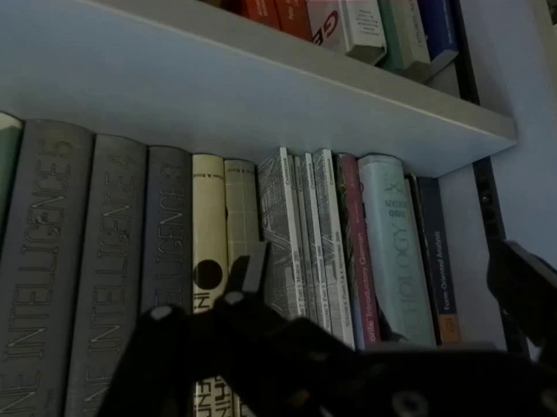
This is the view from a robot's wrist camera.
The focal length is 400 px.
| nearer of the dark blue book at (x=439, y=249) and the pale blue book at (x=397, y=249) | pale blue book |
| nearer of the red book at (x=360, y=249) and the spot at pixel (x=409, y=188) | red book at (x=360, y=249) |
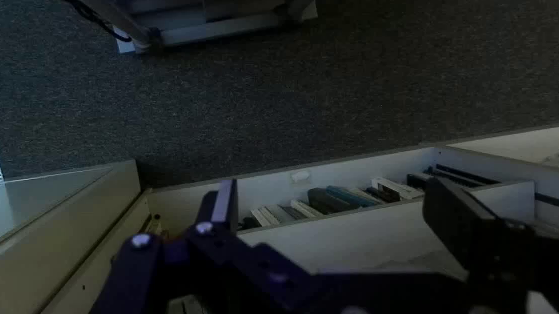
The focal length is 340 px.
| nearer of the spot at pixel (x=328, y=225) and the spot at pixel (x=498, y=20) | spot at pixel (x=328, y=225) |
